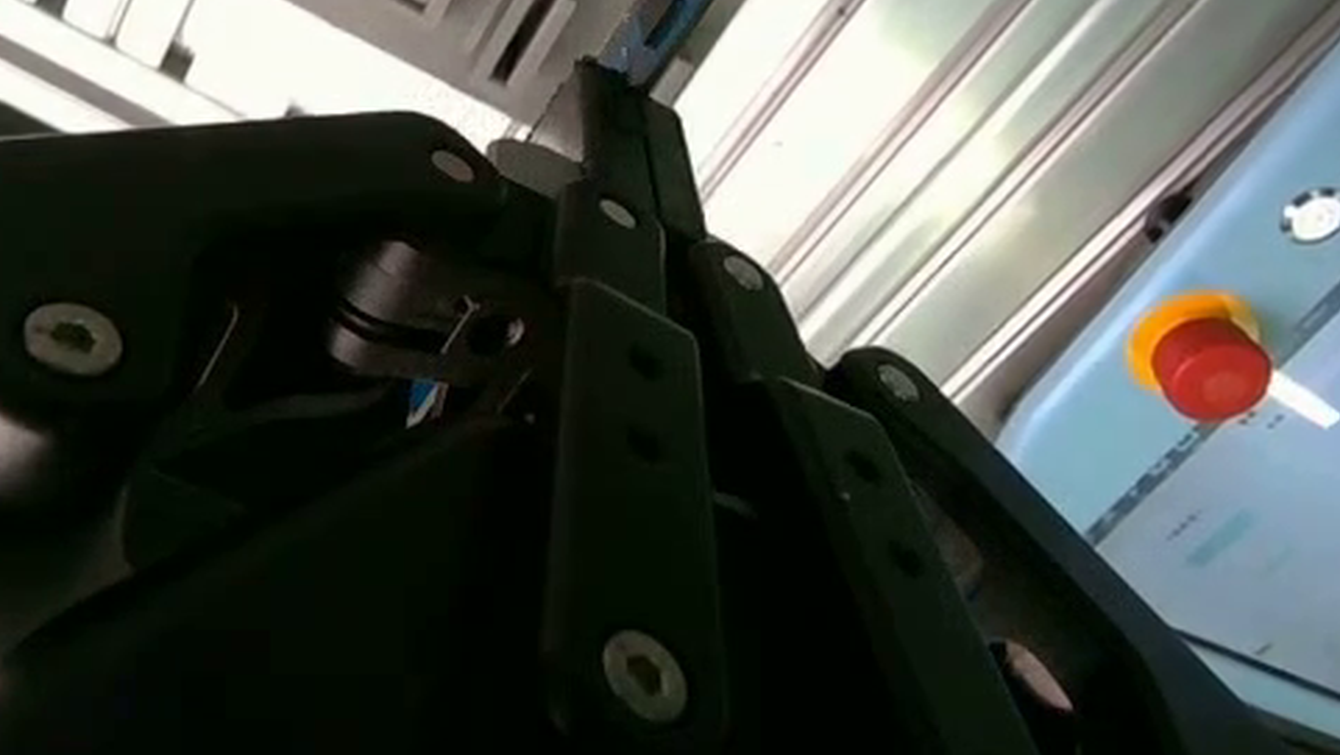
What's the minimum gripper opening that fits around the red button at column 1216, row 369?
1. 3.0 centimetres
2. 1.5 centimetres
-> 1
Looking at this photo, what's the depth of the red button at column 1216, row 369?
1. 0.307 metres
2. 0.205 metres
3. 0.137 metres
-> 1
